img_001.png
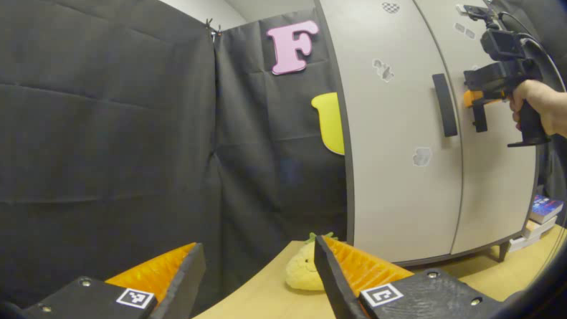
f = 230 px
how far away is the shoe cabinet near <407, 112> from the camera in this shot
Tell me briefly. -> About 0.451m.
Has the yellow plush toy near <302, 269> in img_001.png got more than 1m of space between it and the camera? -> no
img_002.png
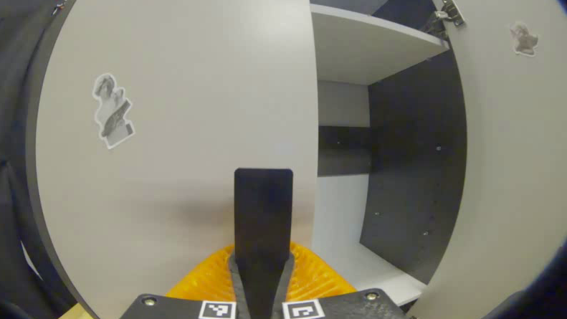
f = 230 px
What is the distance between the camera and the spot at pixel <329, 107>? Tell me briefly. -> Close to 0.509m.
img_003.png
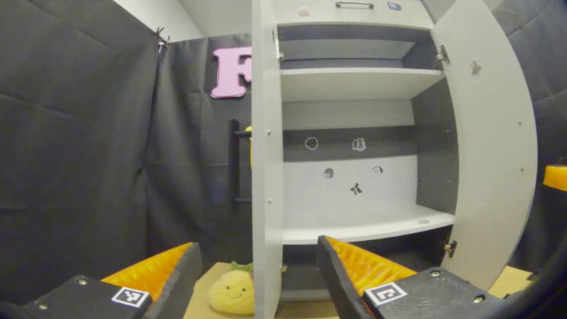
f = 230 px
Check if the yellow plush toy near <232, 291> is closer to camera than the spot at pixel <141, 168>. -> yes
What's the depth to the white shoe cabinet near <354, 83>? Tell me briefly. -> It's 0.618m away.
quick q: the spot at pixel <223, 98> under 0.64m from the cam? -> no
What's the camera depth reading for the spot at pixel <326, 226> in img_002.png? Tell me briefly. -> The spot at pixel <326, 226> in img_002.png sits about 0.550m away.
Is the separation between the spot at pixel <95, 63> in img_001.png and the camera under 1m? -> yes
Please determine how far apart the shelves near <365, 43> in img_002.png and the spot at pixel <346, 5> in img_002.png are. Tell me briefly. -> They're about 0.214m apart.
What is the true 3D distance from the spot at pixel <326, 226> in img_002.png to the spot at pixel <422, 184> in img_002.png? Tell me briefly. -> Just about 0.270m.
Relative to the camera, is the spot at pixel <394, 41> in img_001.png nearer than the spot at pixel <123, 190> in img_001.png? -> yes
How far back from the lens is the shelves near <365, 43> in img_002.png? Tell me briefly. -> Maybe 0.292m.
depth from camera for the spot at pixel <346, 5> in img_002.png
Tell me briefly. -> Somewhere near 0.390m.
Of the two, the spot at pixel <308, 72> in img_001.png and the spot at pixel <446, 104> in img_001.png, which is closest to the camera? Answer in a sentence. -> The spot at pixel <446, 104> in img_001.png is nearer the lens.
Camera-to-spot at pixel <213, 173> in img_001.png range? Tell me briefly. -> I'd estimate 1.168m.
